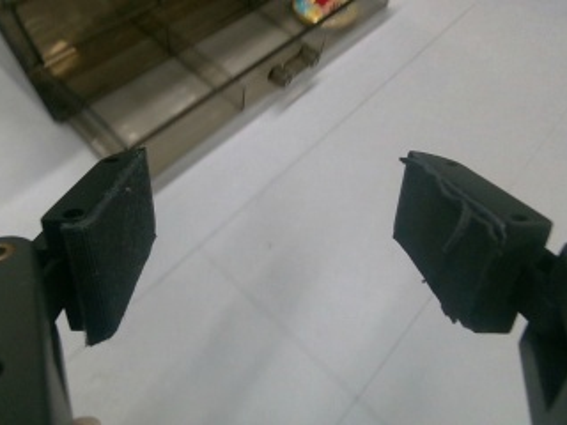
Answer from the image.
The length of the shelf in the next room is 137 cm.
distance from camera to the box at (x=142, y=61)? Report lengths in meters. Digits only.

0.223

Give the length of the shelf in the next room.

The shelf in the next room is 137 cm long.

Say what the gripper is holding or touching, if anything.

Nothing

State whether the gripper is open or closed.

Open

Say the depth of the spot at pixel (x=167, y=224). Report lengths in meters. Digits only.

0.181

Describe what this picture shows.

Two black, padded gripper fingers are spread apart above a white surface with thin seam lines, with a translucent brownish compartmented box with a clasp at the top left and a small colourful item near the top.

